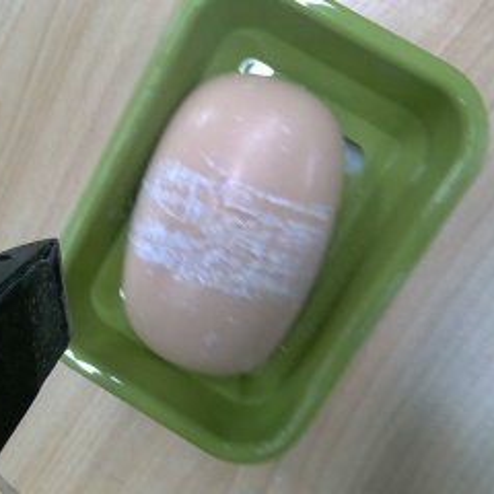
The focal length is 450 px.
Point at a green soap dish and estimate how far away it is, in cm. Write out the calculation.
Pixel: (406, 103)
Opposite edges: (118, 128), (392, 298)
Apparent size = sqrt((392 - 118)^2 + (298 - 128)^2) = 322 px
Actual size: about 9.0 cm
Distance from the camera = focal length * actual size / apparent size = 450 * 9.0 / 322 = 12.6 cm
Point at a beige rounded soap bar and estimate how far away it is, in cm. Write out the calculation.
Pixel: (239, 194)
Opposite edges: (184, 364), (279, 81)
Apparent size = sqrt((279 - 184)^2 + (364 - 81)^2) = 299 px
Actual size: about 8.7 cm
Distance from the camera = focal length * actual size / apparent size = 450 * 8.7 / 299 = 13.1 cm
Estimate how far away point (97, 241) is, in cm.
14.0
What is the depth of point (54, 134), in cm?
16.6
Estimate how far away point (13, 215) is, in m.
0.172
